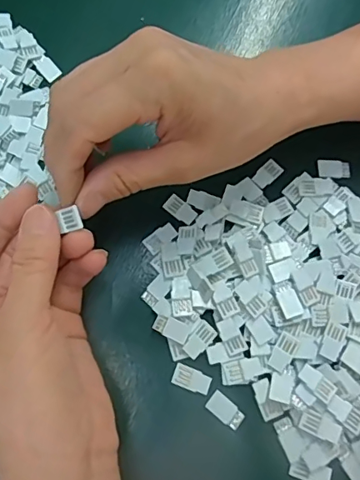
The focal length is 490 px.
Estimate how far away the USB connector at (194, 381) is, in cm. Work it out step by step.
Opposite edges: (173, 373), (210, 387)
Actual span ≈ 2.2 cm
Span in the image = sqrt((210 - 173)^2 + (387 - 373)^2) = 40 px
Depth = focal length * actual span / span in the image = 490 * 2.2 / 40 = 26.9 cm
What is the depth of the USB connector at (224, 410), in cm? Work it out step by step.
Opposite edges: (210, 397), (240, 424)
Actual span ≈ 2.3 cm
Span in the image = sqrt((240 - 210)^2 + (424 - 397)^2) = 40 px
Depth = focal length * actual span / span in the image = 490 * 2.3 / 40 = 28.2 cm
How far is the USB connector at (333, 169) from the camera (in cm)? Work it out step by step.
Opposite edges: (317, 168), (350, 170)
Actual span ≈ 2.2 cm
Span in the image = sqrt((350 - 317)^2 + (170 - 168)^2) = 33 px
Depth = focal length * actual span / span in the image = 490 * 2.2 / 33 = 32.7 cm
